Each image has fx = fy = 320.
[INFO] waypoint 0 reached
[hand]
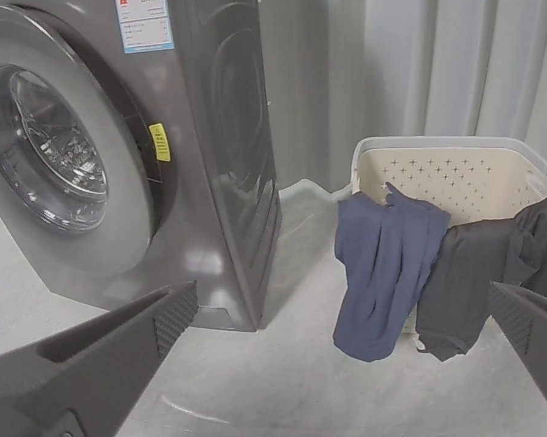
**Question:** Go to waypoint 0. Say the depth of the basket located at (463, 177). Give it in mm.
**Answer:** 628

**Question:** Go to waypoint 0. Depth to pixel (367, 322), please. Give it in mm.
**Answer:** 522

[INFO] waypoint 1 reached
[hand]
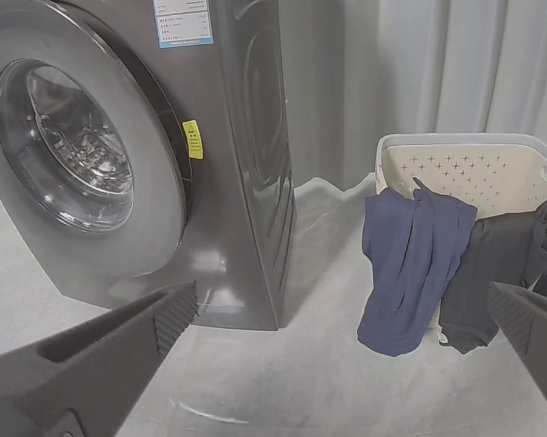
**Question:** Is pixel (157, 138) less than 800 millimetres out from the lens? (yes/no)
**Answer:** yes

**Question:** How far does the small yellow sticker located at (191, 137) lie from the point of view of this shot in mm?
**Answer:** 400

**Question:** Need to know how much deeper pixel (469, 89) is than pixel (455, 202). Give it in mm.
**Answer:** 330

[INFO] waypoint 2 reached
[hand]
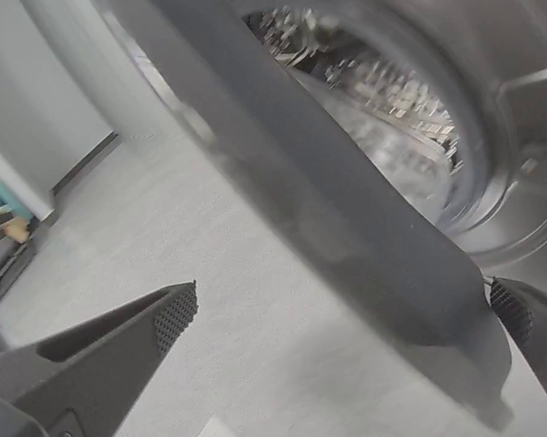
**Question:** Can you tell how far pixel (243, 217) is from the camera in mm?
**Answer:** 1180

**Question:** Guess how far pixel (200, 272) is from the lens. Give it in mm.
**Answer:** 1111

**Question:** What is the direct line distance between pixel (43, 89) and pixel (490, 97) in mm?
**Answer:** 3630

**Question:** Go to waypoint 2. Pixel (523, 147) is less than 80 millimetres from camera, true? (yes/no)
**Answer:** no

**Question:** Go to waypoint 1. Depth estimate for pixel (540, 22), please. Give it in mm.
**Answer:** 579

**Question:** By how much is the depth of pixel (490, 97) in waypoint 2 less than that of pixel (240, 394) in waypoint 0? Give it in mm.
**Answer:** 475

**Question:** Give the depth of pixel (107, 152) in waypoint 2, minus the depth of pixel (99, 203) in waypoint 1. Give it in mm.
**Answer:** 2446

